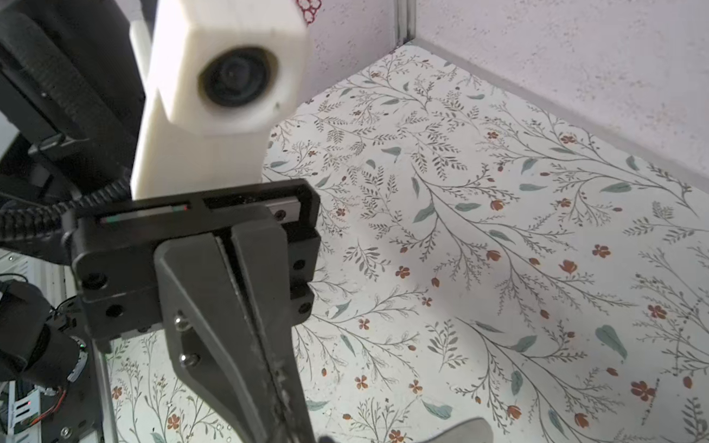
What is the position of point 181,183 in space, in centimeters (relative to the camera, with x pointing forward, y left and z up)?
(13.0, 6.6, 1.3)

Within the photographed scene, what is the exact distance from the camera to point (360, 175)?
0.565 metres

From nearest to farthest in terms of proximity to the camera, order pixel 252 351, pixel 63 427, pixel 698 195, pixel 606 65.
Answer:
pixel 252 351 → pixel 63 427 → pixel 698 195 → pixel 606 65

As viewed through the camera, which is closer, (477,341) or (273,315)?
(273,315)

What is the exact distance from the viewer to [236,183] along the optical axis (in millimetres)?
144

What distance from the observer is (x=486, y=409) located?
35.3 centimetres

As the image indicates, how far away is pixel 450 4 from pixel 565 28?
215 mm

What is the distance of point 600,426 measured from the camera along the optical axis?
0.338 m

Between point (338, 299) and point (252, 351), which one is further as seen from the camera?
point (338, 299)

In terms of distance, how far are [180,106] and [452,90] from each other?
63.5cm

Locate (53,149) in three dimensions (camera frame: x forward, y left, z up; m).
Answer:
(0.156, 0.142, 0.032)

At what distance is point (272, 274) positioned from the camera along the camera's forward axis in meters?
0.122

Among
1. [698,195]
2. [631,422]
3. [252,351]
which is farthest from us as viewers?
[698,195]

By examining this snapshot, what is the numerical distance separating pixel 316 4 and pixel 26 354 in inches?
26.57

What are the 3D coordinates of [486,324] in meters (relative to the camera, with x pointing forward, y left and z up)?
(0.404, -0.136, -0.104)

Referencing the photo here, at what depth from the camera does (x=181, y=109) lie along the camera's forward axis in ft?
0.280

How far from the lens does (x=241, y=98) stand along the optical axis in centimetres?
9.4

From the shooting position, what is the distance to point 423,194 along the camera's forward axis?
52.6cm

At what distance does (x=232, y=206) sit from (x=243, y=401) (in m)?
0.067

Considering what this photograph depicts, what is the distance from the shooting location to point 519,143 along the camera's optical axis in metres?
0.561

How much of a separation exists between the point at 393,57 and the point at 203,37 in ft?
2.394

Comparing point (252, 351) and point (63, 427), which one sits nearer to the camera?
point (252, 351)

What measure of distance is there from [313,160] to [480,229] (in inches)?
10.78
